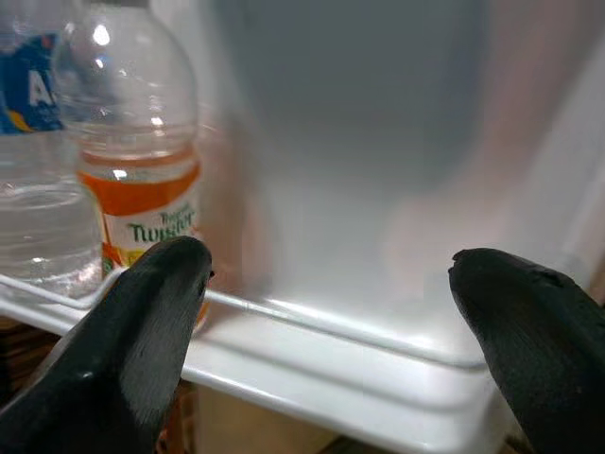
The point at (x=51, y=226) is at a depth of 22.4 centimeters.
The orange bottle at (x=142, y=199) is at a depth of 18.2 centimeters.
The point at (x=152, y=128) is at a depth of 17.7 centimeters.
